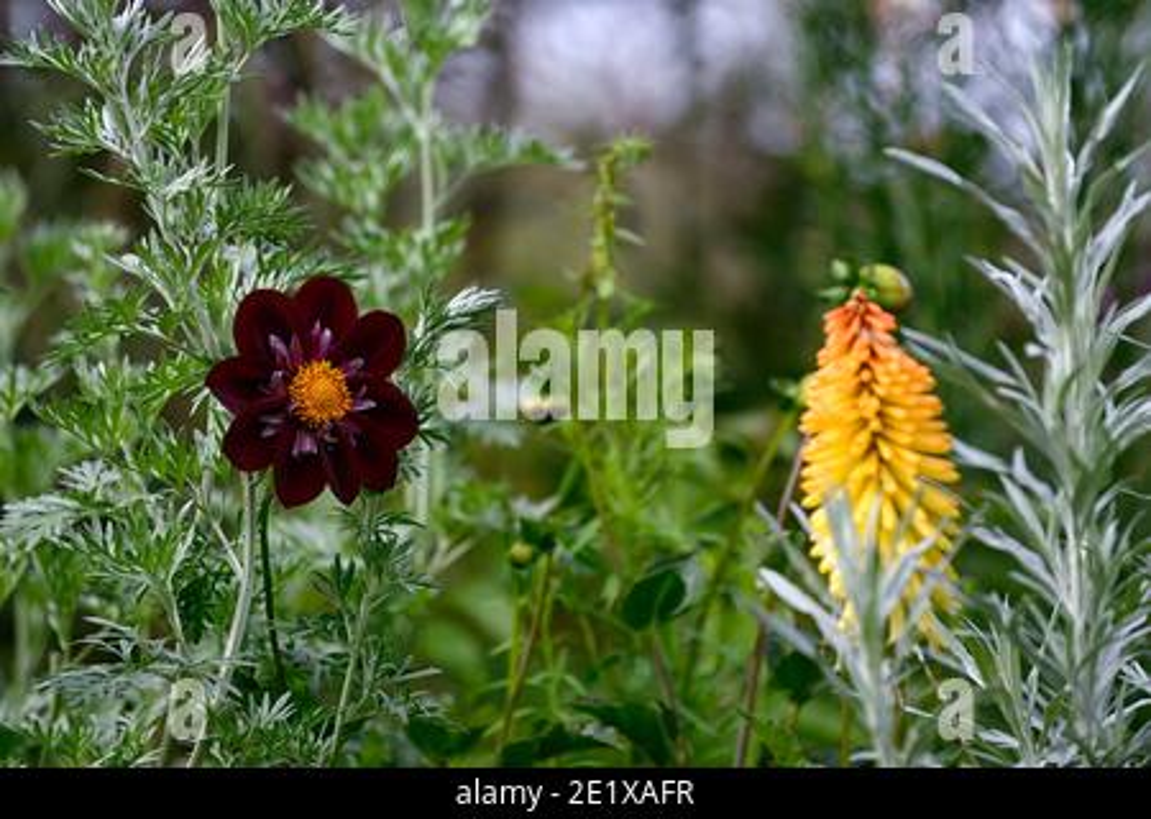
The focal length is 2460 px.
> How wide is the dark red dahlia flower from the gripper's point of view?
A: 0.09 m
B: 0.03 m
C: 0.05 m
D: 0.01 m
A
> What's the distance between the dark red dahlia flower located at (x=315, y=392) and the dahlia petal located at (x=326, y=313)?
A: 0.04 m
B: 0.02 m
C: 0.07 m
A
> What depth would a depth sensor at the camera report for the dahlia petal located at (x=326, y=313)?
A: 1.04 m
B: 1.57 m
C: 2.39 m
A
